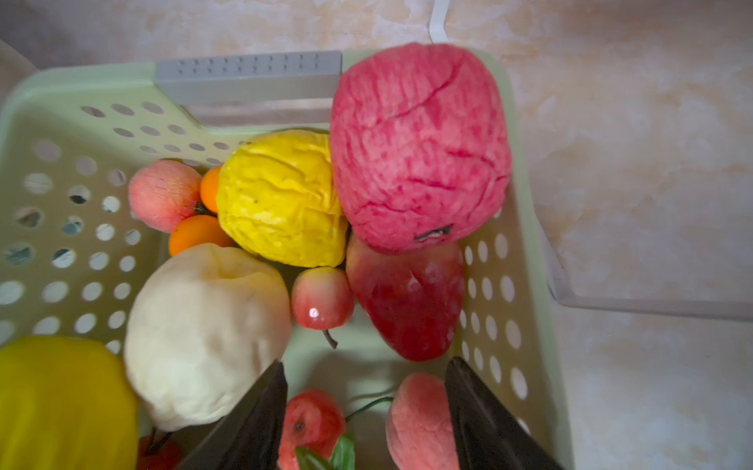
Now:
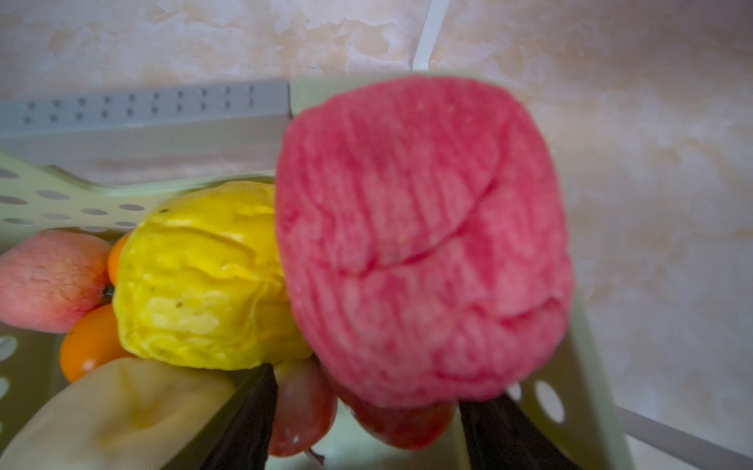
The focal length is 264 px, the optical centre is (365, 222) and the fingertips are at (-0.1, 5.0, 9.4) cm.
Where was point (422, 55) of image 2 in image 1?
[437, 18]
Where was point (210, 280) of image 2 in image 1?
[275, 189]
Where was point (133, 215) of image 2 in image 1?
[220, 153]
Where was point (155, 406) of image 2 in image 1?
[232, 272]
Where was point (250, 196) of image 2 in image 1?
[304, 137]
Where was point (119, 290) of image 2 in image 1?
[220, 190]
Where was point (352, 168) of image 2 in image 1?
[372, 78]
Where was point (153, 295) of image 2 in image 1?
[240, 194]
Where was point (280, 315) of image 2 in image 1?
[317, 220]
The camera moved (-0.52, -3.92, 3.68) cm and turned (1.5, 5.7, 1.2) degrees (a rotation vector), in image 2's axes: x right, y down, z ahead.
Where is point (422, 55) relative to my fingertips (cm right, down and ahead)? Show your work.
Same point in image 1: (437, 18)
Lens distortion: small, but non-square pixels can throw off triangulation
Depth by eye: about 16.6 cm
Right of the camera: about 3.6 cm
Down from the camera: about -9.9 cm
Offset = (right, down, depth) - fingertips = (3.6, -9.9, 16.6) - (-0.1, 5.0, 9.4) = (3.7, -14.9, 7.2) cm
Between the fingers? no
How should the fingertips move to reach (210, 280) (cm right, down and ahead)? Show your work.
Same point in image 1: (275, 189)
Lens distortion: small, but non-square pixels can throw off triangulation
Depth by eye: about 8.0 cm
Right of the camera: about -4.7 cm
Down from the camera: about 1.6 cm
Offset = (right, down, depth) - fingertips = (-4.7, 1.6, 8.0) - (-0.1, 5.0, 9.4) = (-4.6, -3.4, -1.4) cm
Between the fingers? no
